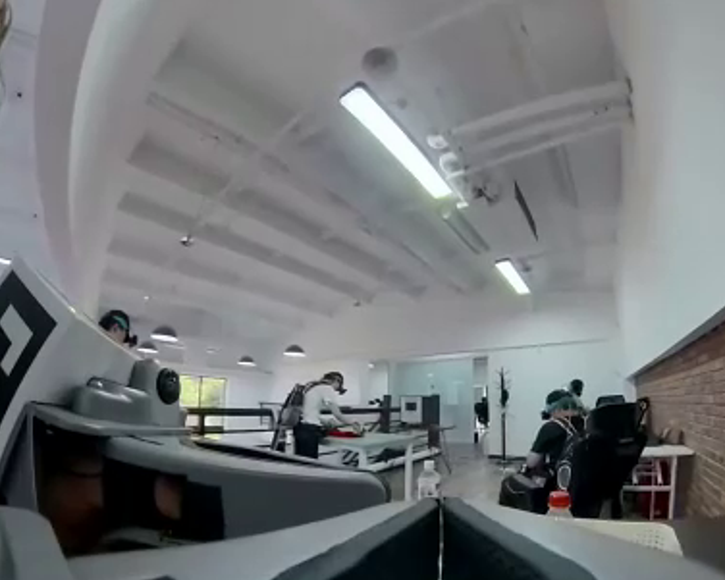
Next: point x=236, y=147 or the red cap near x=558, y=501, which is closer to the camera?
The red cap near x=558, y=501.
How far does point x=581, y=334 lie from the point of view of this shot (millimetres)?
4007 mm.
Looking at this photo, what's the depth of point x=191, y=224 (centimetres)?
425.9 cm.
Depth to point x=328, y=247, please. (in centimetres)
486.3 cm.
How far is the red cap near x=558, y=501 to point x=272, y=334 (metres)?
6.767 m.
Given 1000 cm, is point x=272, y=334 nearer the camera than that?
Yes.
